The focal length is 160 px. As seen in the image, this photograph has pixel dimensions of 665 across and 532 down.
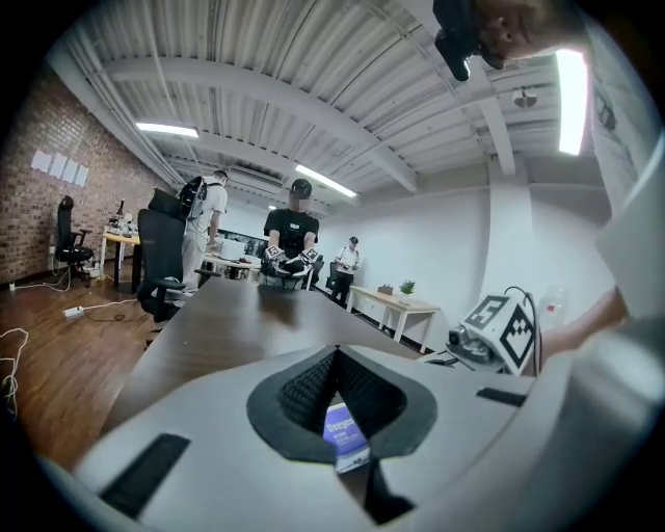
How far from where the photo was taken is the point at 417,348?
2106mm

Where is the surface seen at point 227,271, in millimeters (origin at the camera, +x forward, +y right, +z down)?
(3529, -2710, 137)

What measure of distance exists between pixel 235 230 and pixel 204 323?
18.825 ft

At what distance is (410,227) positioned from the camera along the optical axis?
8.541ft

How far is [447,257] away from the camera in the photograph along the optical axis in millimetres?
2017

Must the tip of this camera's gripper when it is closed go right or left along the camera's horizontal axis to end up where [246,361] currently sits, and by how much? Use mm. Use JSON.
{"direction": "left", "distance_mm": 203}

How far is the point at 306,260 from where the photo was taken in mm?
874

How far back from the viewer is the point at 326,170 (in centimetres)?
308.5

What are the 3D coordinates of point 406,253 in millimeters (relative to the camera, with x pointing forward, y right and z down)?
(2620, 1285, -235)

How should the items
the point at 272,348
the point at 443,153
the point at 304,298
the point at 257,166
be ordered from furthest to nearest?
the point at 257,166 → the point at 443,153 → the point at 304,298 → the point at 272,348

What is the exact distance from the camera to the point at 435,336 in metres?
1.948

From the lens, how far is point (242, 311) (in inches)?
21.29

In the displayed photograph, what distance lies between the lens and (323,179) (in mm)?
2422

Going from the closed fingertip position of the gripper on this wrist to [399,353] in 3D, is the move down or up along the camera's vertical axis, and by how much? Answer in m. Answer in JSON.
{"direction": "down", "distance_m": 0.260}

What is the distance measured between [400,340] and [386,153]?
2.962 m

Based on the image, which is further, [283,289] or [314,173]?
[314,173]

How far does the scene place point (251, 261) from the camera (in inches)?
82.84

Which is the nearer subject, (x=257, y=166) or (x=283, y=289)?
(x=283, y=289)

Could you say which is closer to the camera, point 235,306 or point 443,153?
point 235,306

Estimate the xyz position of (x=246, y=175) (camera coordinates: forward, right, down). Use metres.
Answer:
(3.187, -2.102, -2.205)

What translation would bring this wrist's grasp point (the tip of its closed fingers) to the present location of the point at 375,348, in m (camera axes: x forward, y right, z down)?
(0.400, 0.140, 0.240)

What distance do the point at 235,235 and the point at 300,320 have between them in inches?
231.39

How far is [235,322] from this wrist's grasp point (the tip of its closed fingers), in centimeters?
48.5

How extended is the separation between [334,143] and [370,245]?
83.59 inches

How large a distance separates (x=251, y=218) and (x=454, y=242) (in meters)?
5.774

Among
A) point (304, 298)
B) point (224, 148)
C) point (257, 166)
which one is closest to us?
point (304, 298)

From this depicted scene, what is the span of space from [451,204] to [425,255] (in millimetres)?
913
